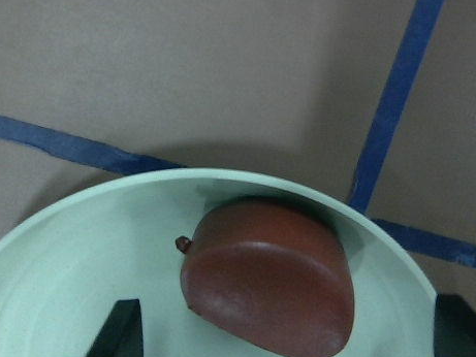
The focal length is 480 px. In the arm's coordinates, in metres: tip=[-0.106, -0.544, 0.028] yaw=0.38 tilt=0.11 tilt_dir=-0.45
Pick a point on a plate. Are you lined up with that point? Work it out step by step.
Plate: pixel (21, 322)
Where the gripper would land: (284, 310)
Error right in the image ~ -0.099 m
Error up in the image ~ -0.015 m
Image right, in the arm's axes = (cos(yaw), sin(yaw)) = (cos(0.38), sin(0.38)) = (0.929, 0.371)
Image up, in the arm's axes = (-sin(yaw), cos(yaw)) = (-0.371, 0.929)
Move = error right * image right + error up * image up = -0.099 * (0.929, 0.371) + (-0.015) * (-0.371, 0.929) = (-0.086, -0.051) m
Goal = tip + move = (-0.106, -0.544) + (-0.086, -0.051) = (-0.192, -0.595) m
Distance to move = sqrt((-0.086)**2 + (-0.051)**2) = 0.100 m
Lined up (within 0.02 m)? 0.100 >= 0.02, so no
